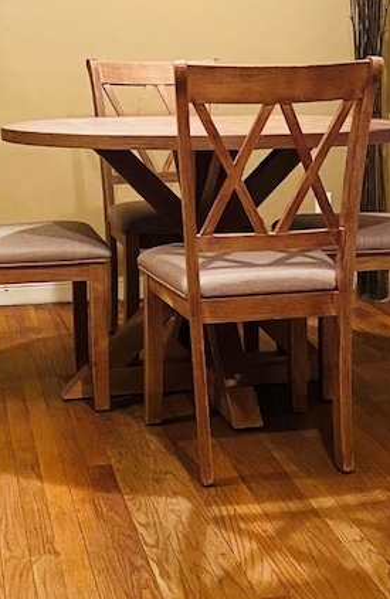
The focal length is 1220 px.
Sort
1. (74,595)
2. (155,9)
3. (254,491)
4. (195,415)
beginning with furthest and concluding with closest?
(155,9)
(195,415)
(254,491)
(74,595)

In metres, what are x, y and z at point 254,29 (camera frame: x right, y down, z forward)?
(0.23, -1.06, 4.73)

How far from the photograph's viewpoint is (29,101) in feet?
15.2

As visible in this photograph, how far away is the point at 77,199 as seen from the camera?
473 centimetres

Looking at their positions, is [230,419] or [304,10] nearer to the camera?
[230,419]

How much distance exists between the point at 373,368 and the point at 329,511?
1160 millimetres

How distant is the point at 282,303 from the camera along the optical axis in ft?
9.09

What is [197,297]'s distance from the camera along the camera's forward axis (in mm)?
2731

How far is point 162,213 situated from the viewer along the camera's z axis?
3.43 metres

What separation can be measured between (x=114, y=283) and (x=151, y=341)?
0.76 meters

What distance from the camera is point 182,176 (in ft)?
8.77

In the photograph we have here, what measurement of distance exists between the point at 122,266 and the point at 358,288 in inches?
36.3

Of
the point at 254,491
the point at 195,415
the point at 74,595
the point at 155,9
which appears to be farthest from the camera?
the point at 155,9

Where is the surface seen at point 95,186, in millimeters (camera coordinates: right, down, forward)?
(-383, -435, 4740)

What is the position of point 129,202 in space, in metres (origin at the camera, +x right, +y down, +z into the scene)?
(-0.23, -0.34, 4.35)

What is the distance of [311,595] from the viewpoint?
7.35 ft

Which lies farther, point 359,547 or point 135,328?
point 135,328

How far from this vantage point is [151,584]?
7.57 feet

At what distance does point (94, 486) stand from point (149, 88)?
2119 mm

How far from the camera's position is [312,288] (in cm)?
278

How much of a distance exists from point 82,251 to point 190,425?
528 millimetres

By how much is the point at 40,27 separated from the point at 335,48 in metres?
1.17

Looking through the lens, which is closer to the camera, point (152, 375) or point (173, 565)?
point (173, 565)
